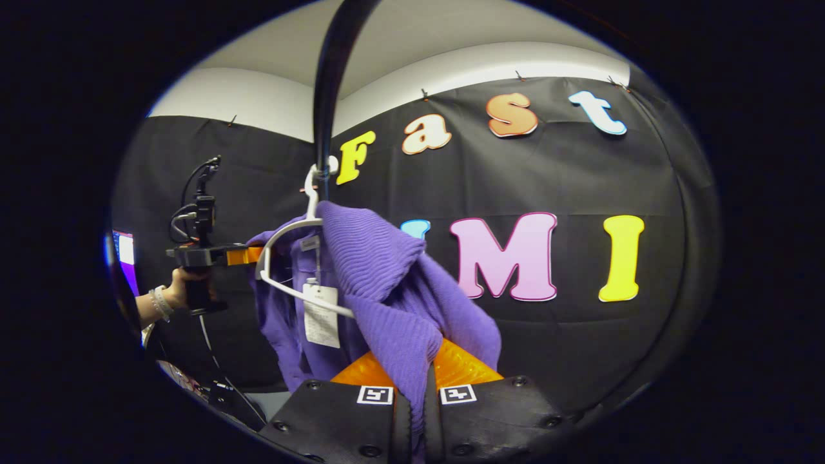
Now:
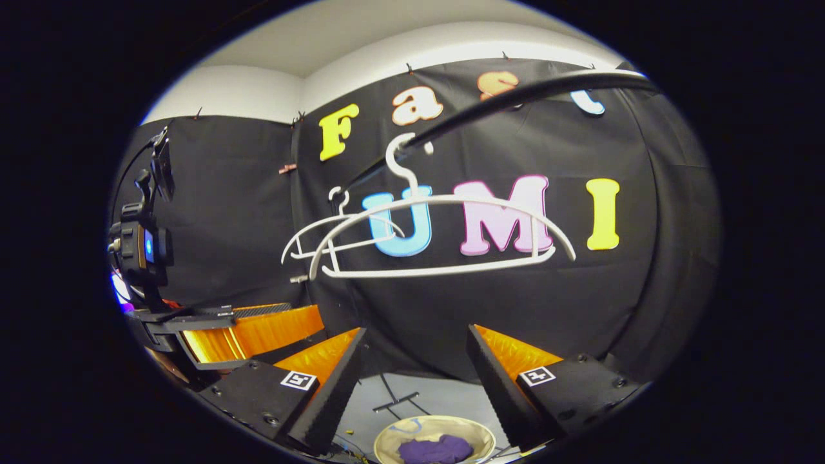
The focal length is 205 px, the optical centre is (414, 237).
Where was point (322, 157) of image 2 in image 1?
[338, 181]
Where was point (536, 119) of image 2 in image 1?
[549, 145]
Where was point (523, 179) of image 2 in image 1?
[527, 218]
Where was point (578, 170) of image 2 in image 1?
[595, 205]
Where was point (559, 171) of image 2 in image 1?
[571, 207]
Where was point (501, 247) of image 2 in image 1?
[496, 293]
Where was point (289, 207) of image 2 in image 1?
hidden
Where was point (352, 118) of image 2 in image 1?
[368, 145]
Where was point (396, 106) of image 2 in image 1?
[407, 134]
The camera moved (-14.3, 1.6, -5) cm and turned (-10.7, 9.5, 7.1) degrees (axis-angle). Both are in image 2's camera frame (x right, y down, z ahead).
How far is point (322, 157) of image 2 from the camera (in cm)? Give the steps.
Same point in image 1: (338, 181)
Lens distortion: too large to triangulate
Depth ≈ 90.5 cm
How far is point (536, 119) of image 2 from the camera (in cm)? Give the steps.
Same point in image 1: (549, 145)
Lens distortion: too large to triangulate
Depth ≈ 54.4 cm
